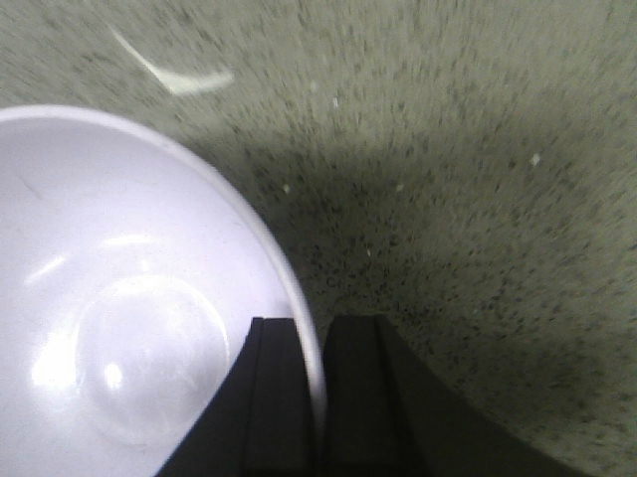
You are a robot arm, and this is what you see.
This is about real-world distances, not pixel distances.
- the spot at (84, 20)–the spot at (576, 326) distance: 233 millimetres.
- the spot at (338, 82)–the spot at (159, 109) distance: 75 millimetres.
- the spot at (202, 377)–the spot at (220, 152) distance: 89 millimetres.
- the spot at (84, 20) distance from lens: 214 millimetres.
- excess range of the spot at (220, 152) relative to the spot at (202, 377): 45 millimetres.
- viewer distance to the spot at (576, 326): 178 millimetres.
